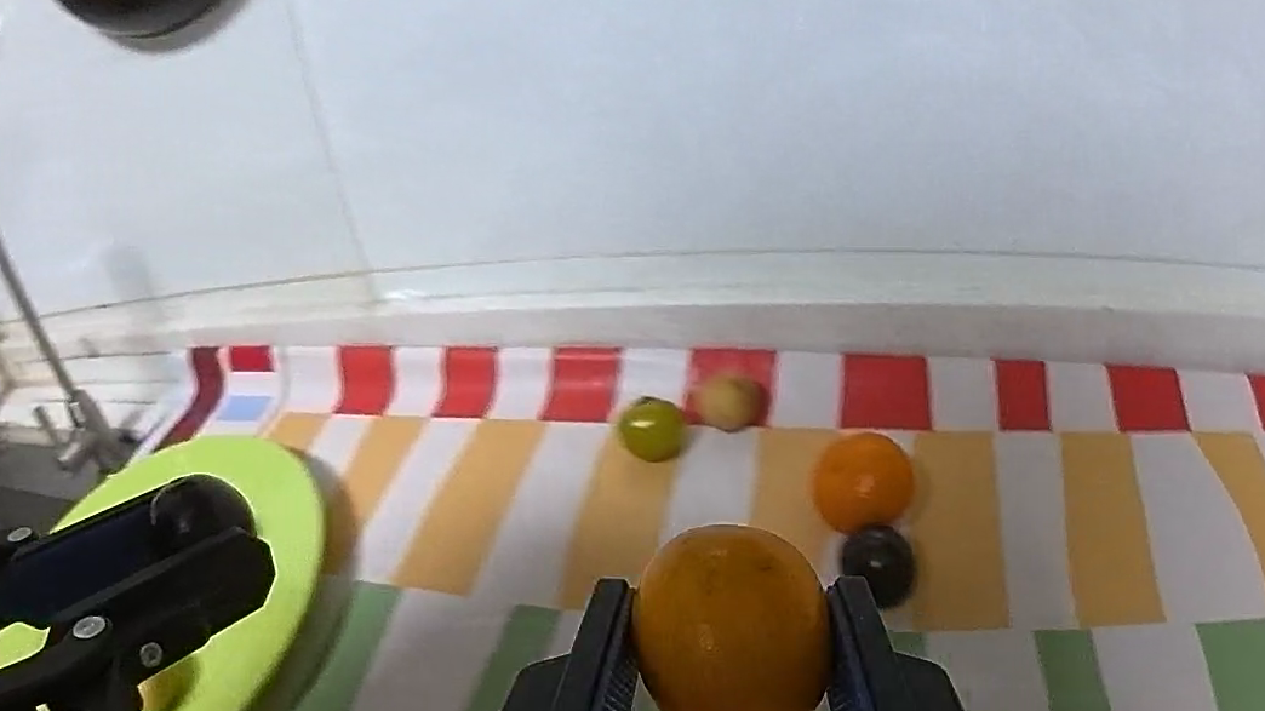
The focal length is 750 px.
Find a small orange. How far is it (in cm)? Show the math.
Position in the image: (863, 476)
Edges: (813, 493), (911, 467)
Size in the image = √((911 − 813)² + (493 − 467)²) = 101 px
Real size ≈ 3.9 cm
Distance = focal length × real size ÷ size in the image = 750 × 3.9 ÷ 101 = 29.0 cm
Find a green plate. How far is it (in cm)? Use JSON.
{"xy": [236, 663], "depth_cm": 23.9}
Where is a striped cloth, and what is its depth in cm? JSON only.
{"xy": [1166, 569], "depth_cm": 26.0}
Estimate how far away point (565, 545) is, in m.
0.301
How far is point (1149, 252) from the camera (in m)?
0.327
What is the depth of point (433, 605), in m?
0.279
